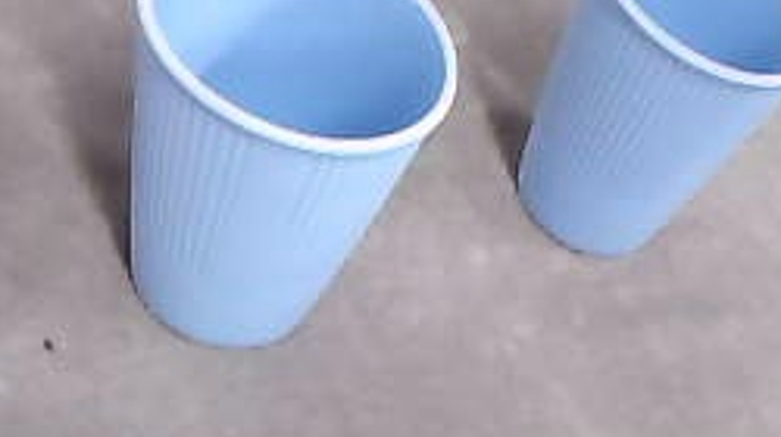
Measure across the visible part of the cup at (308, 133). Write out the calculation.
Actual span ≈ 7.8 cm
Edge pixels: (136, 126), (423, 138)
Span in the image = sqrt((423 - 136)^2 + (138 - 126)^2) = 287 px
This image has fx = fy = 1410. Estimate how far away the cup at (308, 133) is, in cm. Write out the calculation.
Distance = focal length * actual span / span in the image = 1410 * 7.8 / 287 = 38.3 cm
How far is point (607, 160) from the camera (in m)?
0.47
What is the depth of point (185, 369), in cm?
42.4
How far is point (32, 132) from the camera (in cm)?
44.9
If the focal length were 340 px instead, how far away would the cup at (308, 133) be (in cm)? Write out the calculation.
Distance = focal length * actual span / span in the image = 340 * 7.8 / 287 = 9.2 cm
